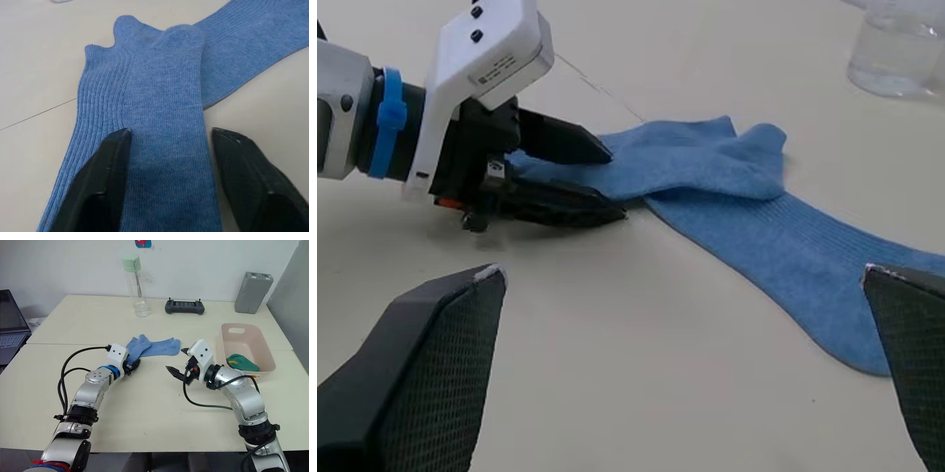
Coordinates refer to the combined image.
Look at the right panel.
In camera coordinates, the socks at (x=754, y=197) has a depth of 326 mm.
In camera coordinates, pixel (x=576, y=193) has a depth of 302 mm.
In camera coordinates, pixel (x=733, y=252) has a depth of 295 mm.
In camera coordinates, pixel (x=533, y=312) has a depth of 259 mm.
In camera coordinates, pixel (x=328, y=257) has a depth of 279 mm.
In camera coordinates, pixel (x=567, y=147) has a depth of 328 mm.
